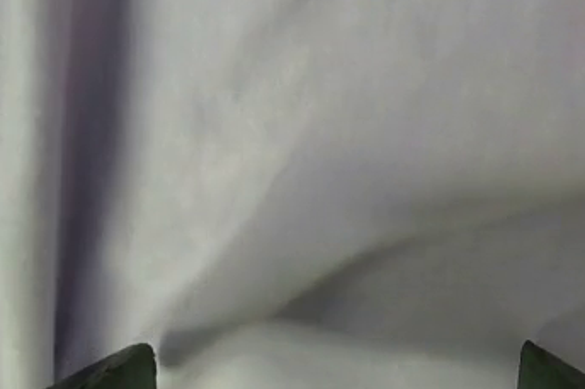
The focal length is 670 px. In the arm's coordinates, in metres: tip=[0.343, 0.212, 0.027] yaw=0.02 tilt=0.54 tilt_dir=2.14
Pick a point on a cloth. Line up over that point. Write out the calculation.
Cloth: pixel (330, 140)
Spot straight below the gripper: (350, 338)
Error right in the picture ≈ -0.002 m
Error up in the picture ≈ 0.048 m
Picture right, in the arm's axes = (cos(yaw), sin(yaw)) = (cos(0.02), sin(0.02)) = (1.000, 0.020)
Picture up, in the arm's axes = (-sin(yaw), cos(yaw)) = (-0.020, 1.000)
Move = error right × picture right + error up × picture up = -0.002 × (1.000, 0.020) + 0.048 × (-0.020, 1.000) = (-0.003, 0.048) m
Goal = tip + move = (0.343, 0.212) + (-0.003, 0.048) = (0.340, 0.260) m
Distance to move = √((-0.003)² + 0.048²) = 0.048 m
Already lined up (within 0.02 m)? 0.048 ≥ 0.02, so no
